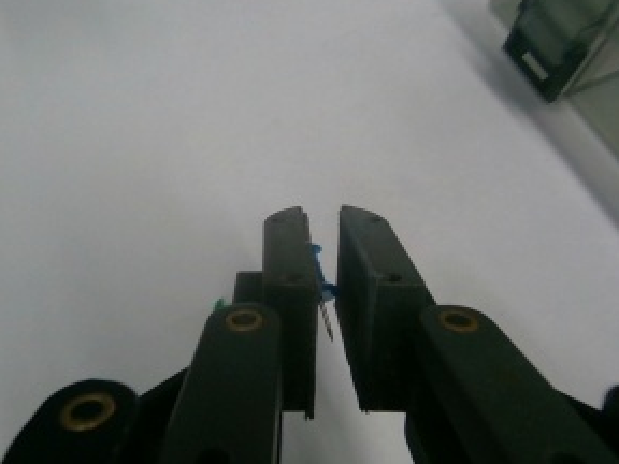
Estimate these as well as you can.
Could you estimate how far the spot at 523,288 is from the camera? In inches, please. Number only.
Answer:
5.7
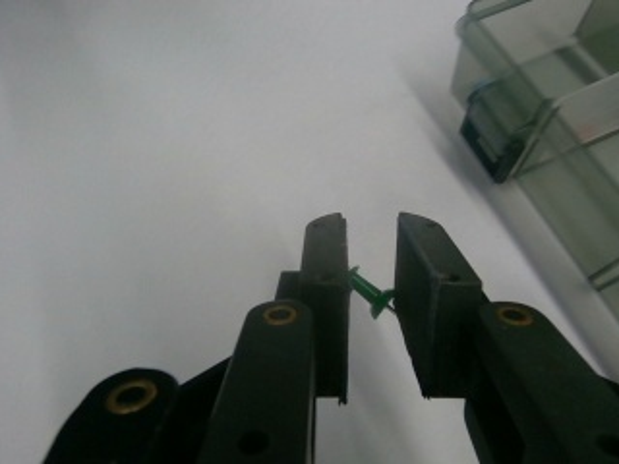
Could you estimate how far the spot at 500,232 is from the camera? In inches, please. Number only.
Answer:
5.9
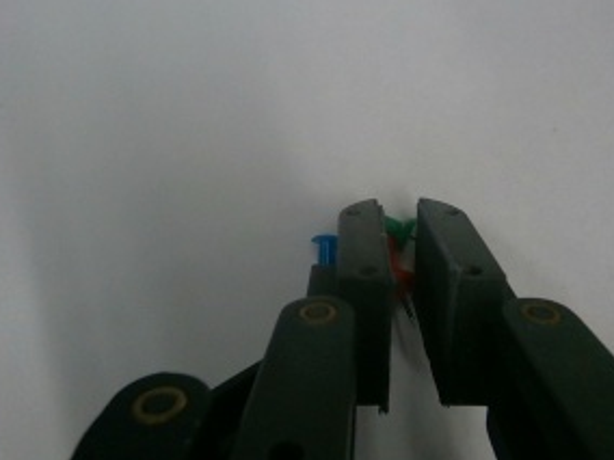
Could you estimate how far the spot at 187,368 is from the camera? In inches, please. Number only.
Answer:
4.5
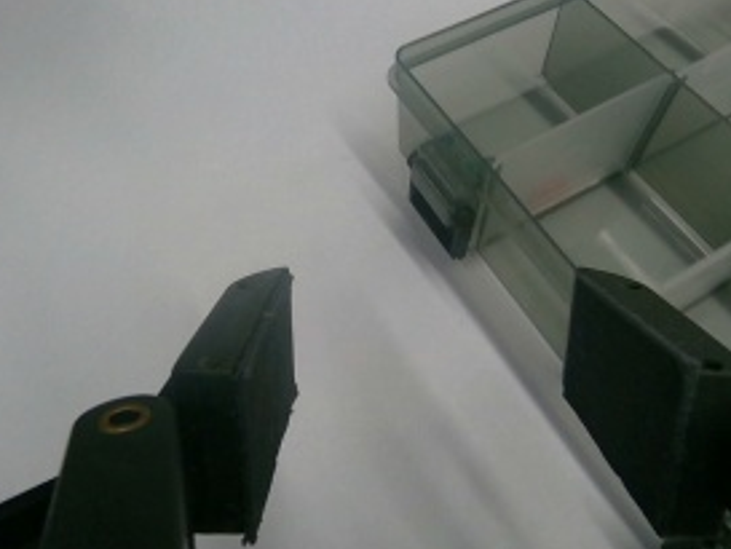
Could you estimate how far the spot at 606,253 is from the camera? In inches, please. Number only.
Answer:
7.1
